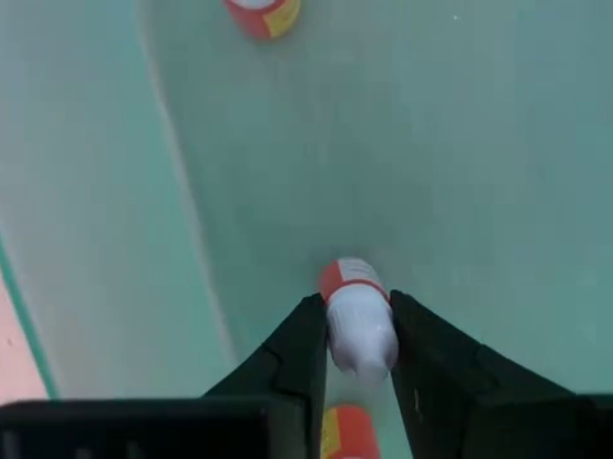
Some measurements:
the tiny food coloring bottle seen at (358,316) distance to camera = 9.1 cm.
